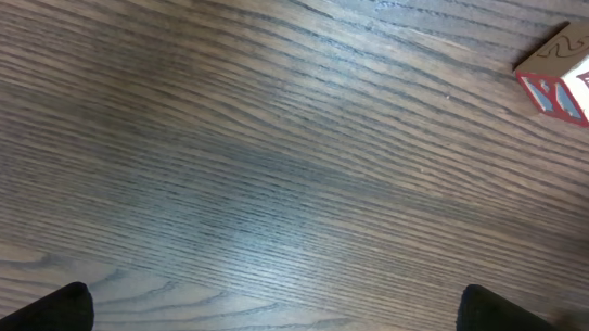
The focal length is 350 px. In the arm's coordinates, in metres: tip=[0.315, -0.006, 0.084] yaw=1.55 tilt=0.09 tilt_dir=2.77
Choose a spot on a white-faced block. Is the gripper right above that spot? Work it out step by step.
White-faced block: pixel (566, 74)
Spot straight below the gripper: (263, 178)
Gap right in the picture ≈ 0.117 m
Gap up in the picture ≈ 0.056 m
Picture right, in the arm's axes = (cos(yaw), sin(yaw)) = (cos(1.55), sin(1.55)) = (0.021, 1.000)
Picture up, in the arm's axes = (-sin(yaw), cos(yaw)) = (-1.000, 0.021)
Move = gap right · picture right + gap up · picture up = 0.117 · (0.021, 1.000) + 0.056 · (-1.000, 0.021) = (-0.054, 0.118) m
Goal = tip + move = (0.315, -0.006) + (-0.054, 0.118) = (0.261, 0.112) m
Length of the move = √((-0.054)² + 0.118²) = 0.130 m
Lined up (within 0.02 m)? 0.130 ≥ 0.02, so no
